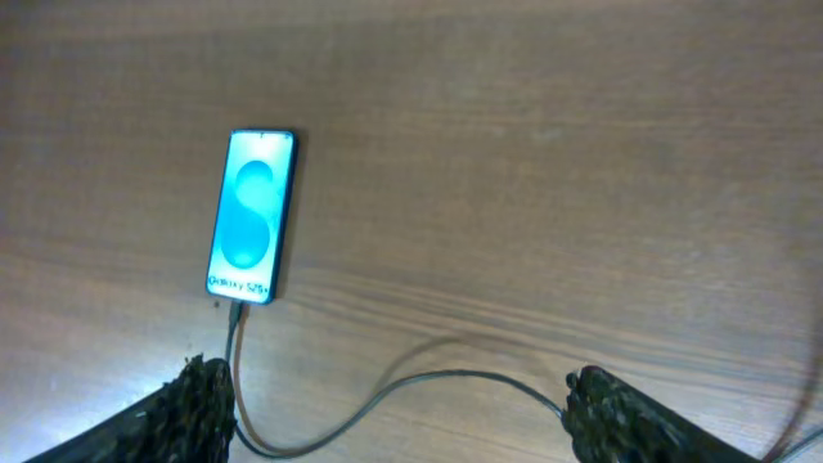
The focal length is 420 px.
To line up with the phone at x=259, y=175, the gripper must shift left.
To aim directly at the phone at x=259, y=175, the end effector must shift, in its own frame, down.
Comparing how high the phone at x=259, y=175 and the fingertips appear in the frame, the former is higher.
